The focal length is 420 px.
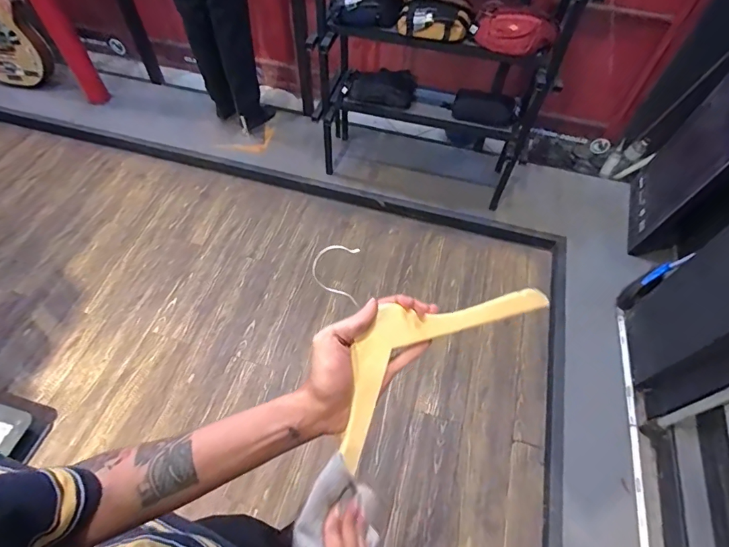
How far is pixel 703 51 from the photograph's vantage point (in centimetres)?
178.6

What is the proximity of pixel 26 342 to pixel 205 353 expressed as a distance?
72.5 cm

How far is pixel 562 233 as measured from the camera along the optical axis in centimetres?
193.2

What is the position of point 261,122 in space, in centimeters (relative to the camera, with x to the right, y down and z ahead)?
(-54.2, -79.4, 219.0)

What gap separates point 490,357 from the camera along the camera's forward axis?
1.670m

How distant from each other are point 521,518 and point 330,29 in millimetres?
1818

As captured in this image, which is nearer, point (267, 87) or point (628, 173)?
point (628, 173)

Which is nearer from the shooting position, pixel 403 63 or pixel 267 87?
pixel 403 63

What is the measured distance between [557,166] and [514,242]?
543 mm

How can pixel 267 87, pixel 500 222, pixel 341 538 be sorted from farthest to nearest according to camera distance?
pixel 267 87 → pixel 500 222 → pixel 341 538

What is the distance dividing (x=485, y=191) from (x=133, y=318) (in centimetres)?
167.4

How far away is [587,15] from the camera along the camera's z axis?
7.075ft

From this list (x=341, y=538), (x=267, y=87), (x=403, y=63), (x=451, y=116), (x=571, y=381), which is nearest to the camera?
(x=341, y=538)

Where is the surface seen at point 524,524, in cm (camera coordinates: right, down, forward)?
(51.5, 80.6, 133.8)

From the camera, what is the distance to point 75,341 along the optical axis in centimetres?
163.3

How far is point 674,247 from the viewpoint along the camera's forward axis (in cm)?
178.6

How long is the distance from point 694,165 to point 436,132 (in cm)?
141.4

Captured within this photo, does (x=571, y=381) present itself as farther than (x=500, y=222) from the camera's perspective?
No

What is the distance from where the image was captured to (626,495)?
1.311 meters

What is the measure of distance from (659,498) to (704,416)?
0.287m

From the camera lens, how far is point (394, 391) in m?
1.558

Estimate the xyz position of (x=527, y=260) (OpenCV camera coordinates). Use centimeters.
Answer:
(73.8, -5.9, 188.7)

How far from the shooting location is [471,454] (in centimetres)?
146.1
